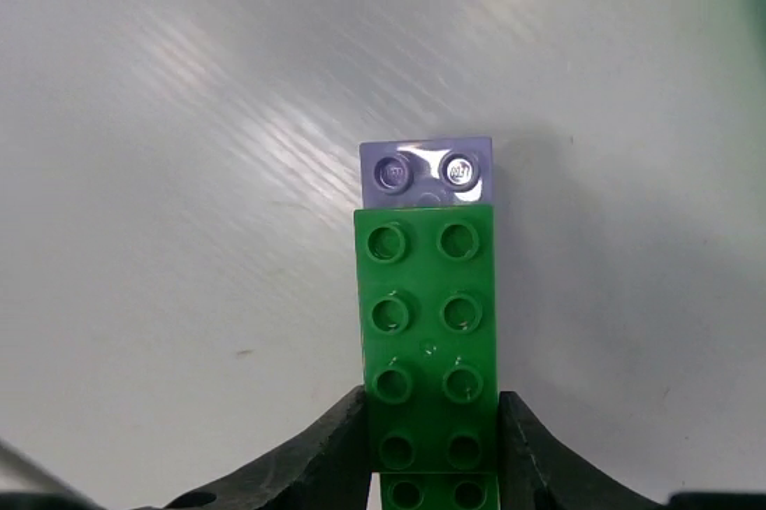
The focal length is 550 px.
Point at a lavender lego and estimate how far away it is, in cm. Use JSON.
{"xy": [449, 171], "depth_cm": 12.6}
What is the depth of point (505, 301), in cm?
17.8
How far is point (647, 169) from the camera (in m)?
0.159
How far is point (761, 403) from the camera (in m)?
0.178
